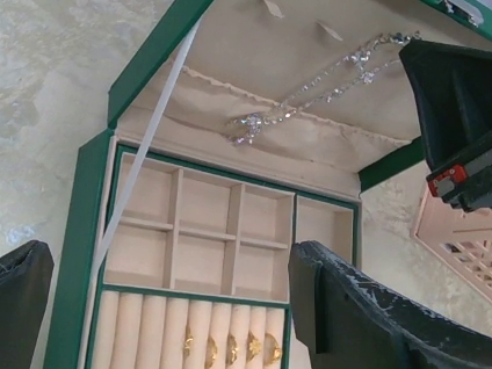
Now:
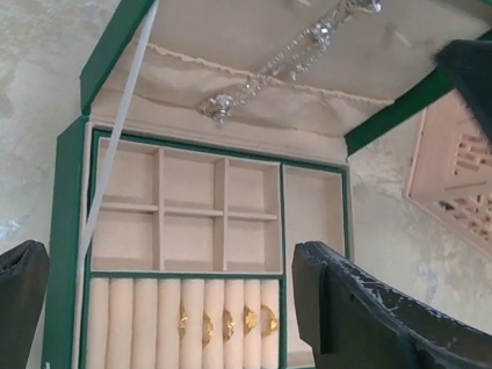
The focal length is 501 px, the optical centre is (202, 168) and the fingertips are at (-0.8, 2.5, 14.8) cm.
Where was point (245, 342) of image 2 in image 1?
out of view
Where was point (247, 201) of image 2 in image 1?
[260, 228]
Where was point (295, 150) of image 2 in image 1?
[310, 181]
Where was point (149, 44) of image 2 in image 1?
[183, 66]
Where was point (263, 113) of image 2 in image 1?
[283, 142]
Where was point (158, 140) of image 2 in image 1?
[179, 161]
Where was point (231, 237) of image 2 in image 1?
[241, 262]
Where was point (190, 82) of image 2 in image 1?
[217, 106]
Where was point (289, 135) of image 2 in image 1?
[306, 166]
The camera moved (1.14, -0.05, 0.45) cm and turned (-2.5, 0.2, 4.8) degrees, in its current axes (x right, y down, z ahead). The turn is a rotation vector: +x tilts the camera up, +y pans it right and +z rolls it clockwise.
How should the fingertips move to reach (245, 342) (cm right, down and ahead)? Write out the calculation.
In image 1: out of view, so can't triangulate
Depth by eye ~ 34.0 cm
Right of the camera = (x - centre x) * depth / focal length = (245 - 202) * 34.0 / 501 = 2.9 cm
Down from the camera = (y - centre y) * depth / focal length = (342 - 168) * 34.0 / 501 = 11.8 cm
Offset = (right, down, depth) - fingertips = (2.9, 11.8, 34.0) - (-0.8, 2.5, 14.8) = (3.7, 9.3, 19.2) cm
Would closing now pinch that exact spot? no
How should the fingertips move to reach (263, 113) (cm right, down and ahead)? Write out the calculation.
In image 1: (283, 142)
Lens distortion: small
Corrected for the turn = (283, 142) rotated by (2.5, -0.2, -4.8) degrees = (278, 113)
Parallax in x = 278 - 263 = 15 px
Pixels from centre = 278 - 202 = 76 px
Depth = (focal length * move right - pixels from centre * move ahead) / parallax = (501 * 1.14 - 76 * 0.45) / 15 = (571.14 - 34.2) / 15 = 536.94 / 15 = 35.8 cm
Right of the camera = (x - centre x) * depth / focal length = (263 - 202) * 35.8 / 501 = 4.4 cm
Down from the camera = (y - centre y) * depth / focal length = (113 - 168) * 35.8 / 501 = -3.9 cm
Offset = (right, down, depth) - fingertips = (4.4, -3.9, 35.8) - (-0.8, 2.5, 14.8) = (5.2, -6.4, 21.0) cm
Would closing now pinch that exact spot? no
